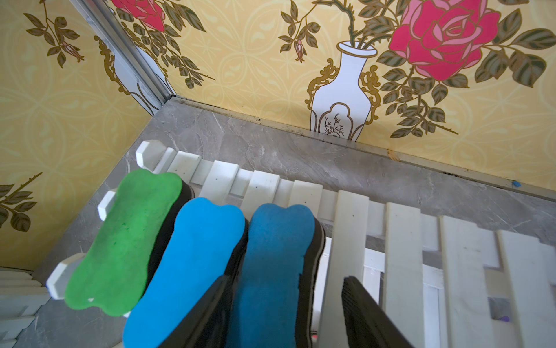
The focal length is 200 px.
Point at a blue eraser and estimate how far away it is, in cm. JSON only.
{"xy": [276, 256], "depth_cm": 9.6}
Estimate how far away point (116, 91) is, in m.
0.504
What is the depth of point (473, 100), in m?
0.331
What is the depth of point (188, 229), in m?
0.107
